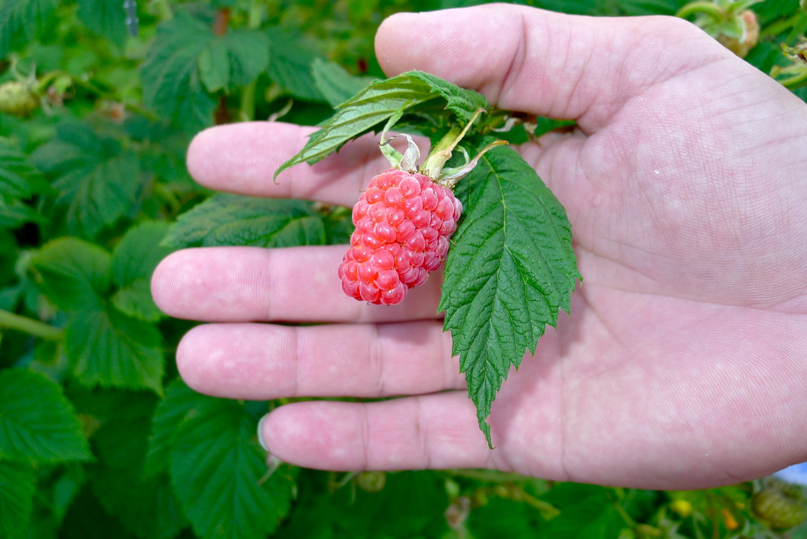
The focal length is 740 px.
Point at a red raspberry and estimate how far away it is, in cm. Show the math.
Location: (397, 236)
Opposite edges: (362, 299), (429, 178)
Apparent span = √((429 - 362)² + (299 - 178)²) = 138 px
Actual span ≈ 3.0 cm
Distance from the camera = focal length × actual span / apparent span = 740 × 3.0 / 138 = 16.1 cm
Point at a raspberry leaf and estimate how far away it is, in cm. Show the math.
Location: (505, 270)
Opposite edges: (488, 442), (517, 153)
Apparent span = √((517 - 488)² + (442 - 153)²) = 290 px
Actual span ≈ 6.8 cm
Distance from the camera = focal length × actual span / apparent span = 740 × 6.8 / 290 = 17.4 cm
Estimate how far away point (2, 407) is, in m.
0.227
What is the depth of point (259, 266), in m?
0.221
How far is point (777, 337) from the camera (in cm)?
18.6
